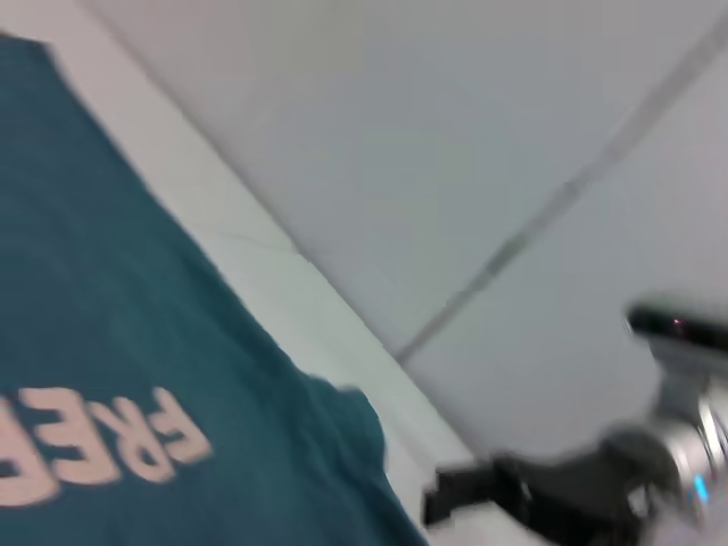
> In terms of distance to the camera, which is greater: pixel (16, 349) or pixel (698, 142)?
Pixel (698, 142) is the farther one.
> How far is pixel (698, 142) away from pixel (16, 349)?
Estimated: 69.3 centimetres.
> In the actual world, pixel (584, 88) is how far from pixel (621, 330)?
Approximately 27.6 centimetres.
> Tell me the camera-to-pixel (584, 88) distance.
Roughly 79.1 centimetres from the viewpoint.
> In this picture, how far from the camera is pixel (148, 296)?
Estimated at 48.3 centimetres.
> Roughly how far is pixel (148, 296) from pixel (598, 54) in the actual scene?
Looks like 57.8 centimetres.
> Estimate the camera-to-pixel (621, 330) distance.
76.8 centimetres, roughly.
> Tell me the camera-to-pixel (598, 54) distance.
I'd estimate 78.5 centimetres.
